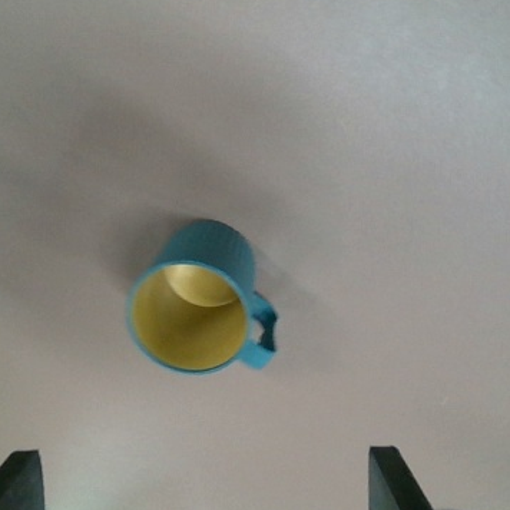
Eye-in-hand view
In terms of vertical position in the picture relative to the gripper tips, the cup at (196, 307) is further up.
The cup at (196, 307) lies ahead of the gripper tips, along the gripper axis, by 291 mm.
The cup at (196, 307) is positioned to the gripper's left.
